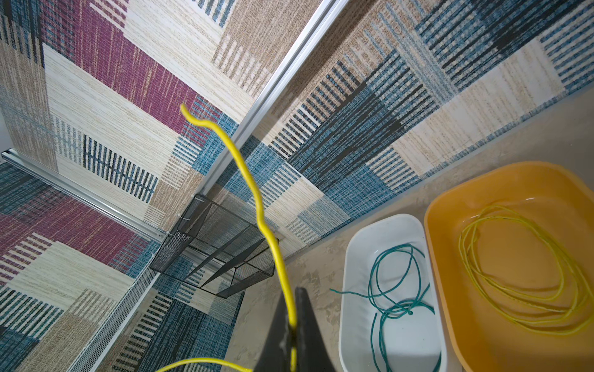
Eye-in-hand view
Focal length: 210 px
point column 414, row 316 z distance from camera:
33.5 centimetres
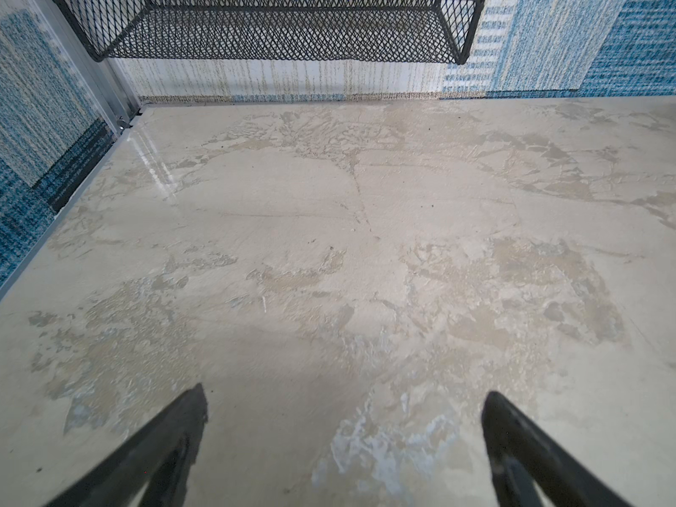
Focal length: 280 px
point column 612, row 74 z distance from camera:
37.8 centimetres
